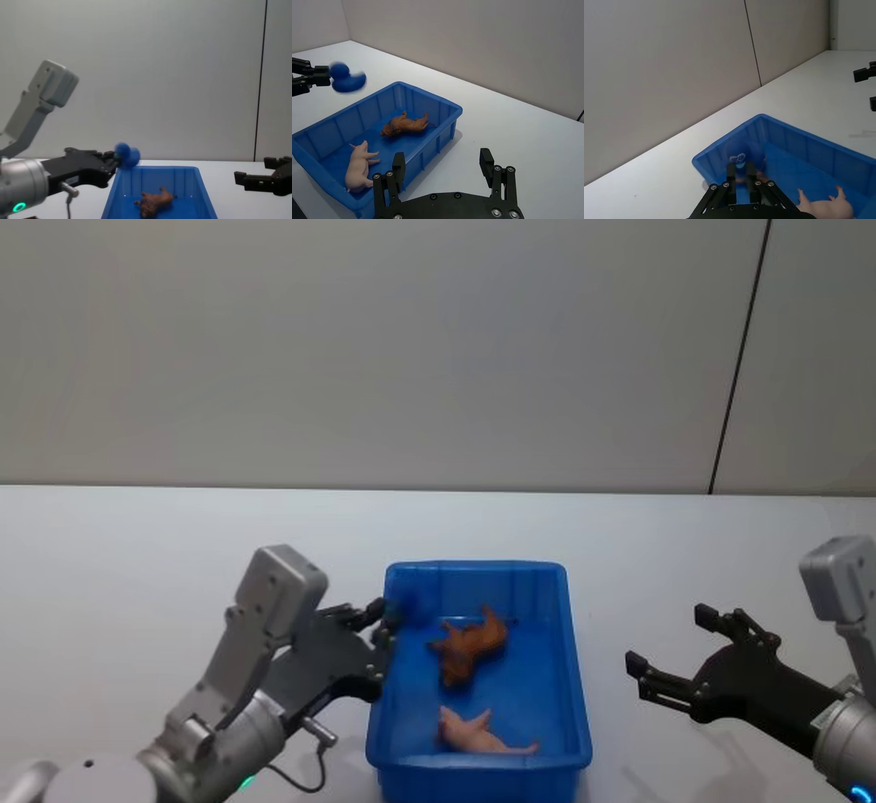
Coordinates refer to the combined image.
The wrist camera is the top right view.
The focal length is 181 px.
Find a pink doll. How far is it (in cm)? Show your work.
Location: (822, 207)
Opposite edges: (800, 202), (848, 202)
Size in the image = 848 - 800 = 48 px
Real size ≈ 6.0 cm
Distance from the camera = focal length · real size / size in the image = 181 · 6.0 / 48 = 22.6 cm
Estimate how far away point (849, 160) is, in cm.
24.9
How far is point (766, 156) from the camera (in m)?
0.365
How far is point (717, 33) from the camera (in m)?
0.525
